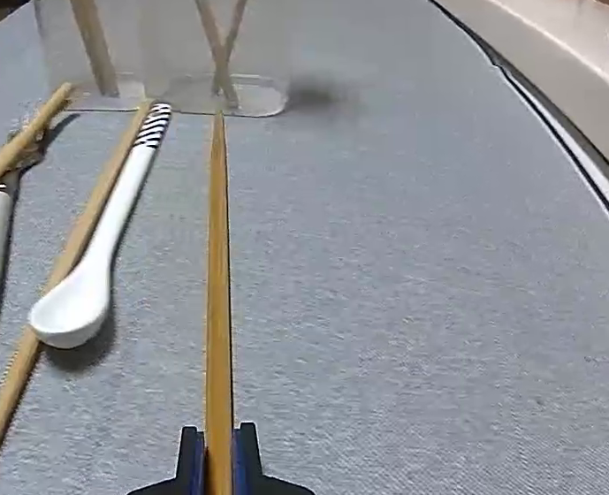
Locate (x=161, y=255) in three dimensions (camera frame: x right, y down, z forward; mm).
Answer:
(-50, 3, 186)

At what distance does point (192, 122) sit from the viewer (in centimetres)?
27.8

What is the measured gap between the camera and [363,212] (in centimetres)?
21.8

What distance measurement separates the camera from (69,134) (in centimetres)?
26.6

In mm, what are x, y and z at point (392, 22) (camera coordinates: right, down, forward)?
(88, -210, 474)

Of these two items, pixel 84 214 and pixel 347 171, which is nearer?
pixel 84 214

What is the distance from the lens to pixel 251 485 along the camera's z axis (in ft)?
0.310

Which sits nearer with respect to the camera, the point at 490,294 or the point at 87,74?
the point at 490,294

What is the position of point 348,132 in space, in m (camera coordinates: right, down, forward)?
(0.024, -0.060, 0.278)

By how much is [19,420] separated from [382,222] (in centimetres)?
14.9

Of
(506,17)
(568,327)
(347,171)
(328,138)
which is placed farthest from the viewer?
(506,17)

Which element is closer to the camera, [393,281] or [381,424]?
[381,424]

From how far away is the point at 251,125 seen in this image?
0.279 meters

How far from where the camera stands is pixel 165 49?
10.77 inches

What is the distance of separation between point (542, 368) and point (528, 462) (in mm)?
37

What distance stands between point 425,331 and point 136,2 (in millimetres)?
219

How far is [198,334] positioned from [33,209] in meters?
0.104

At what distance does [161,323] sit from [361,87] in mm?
228

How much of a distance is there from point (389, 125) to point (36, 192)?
0.182 meters

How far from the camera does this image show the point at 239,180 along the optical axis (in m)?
0.231

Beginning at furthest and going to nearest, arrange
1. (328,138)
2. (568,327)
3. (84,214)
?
(328,138) → (84,214) → (568,327)

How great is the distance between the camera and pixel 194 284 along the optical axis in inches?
6.91

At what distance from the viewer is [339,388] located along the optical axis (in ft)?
0.479
